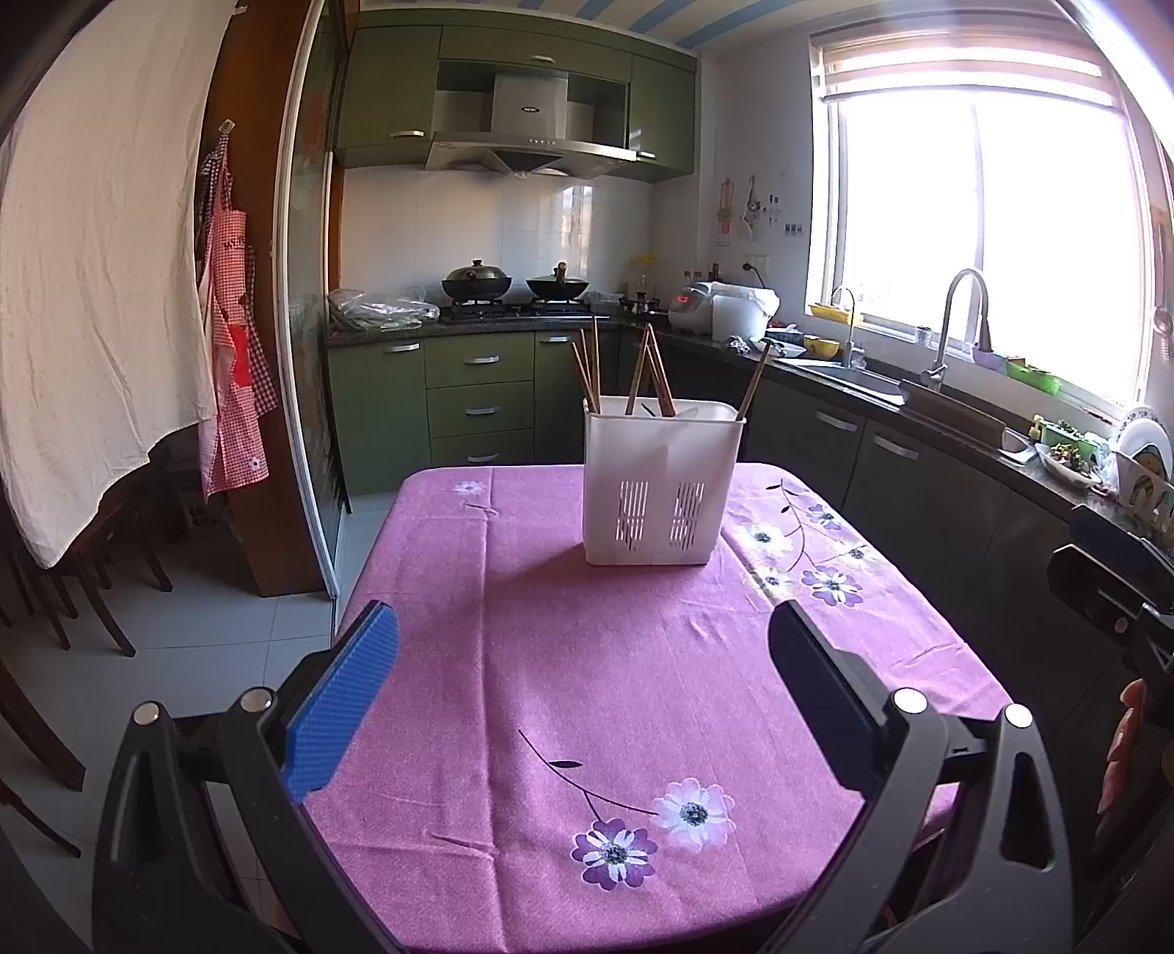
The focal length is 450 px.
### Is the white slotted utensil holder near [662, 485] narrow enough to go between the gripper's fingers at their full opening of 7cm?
no

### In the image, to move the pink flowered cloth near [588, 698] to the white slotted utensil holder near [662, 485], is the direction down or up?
up

